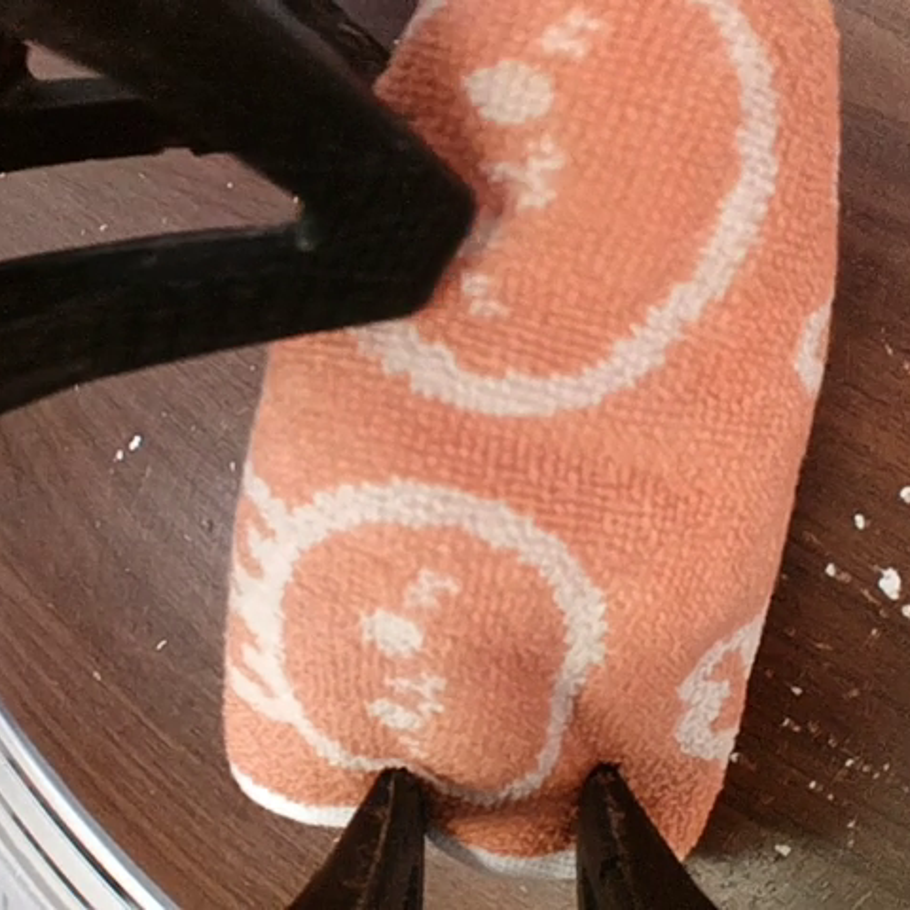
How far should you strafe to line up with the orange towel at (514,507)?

0.1 centimeters to the right

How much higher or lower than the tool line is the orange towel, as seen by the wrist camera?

5.5 centimeters up

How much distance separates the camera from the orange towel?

about 6.7 centimeters

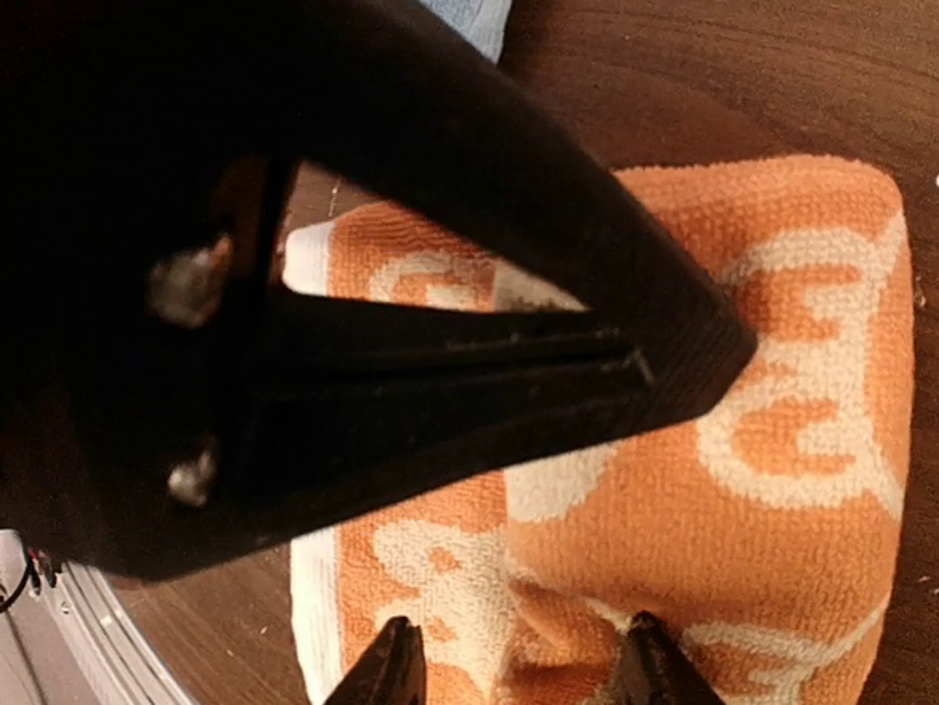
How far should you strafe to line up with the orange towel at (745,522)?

3.2 centimeters to the right

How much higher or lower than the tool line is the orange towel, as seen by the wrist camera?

3.6 centimeters up

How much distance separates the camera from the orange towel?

about 7.1 centimeters

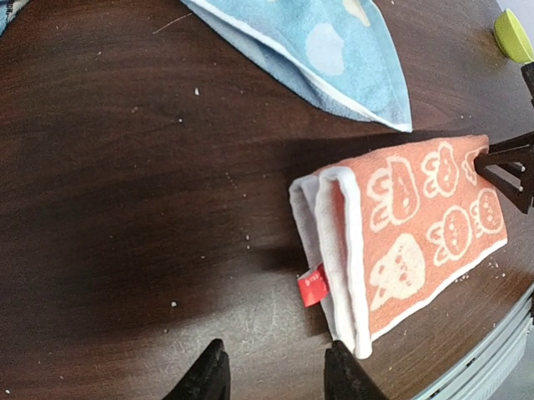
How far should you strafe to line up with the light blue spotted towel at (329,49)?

3.8 centimeters to the right

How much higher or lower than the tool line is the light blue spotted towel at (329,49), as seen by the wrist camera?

11.8 centimeters up

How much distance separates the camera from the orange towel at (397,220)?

about 18.0 centimeters

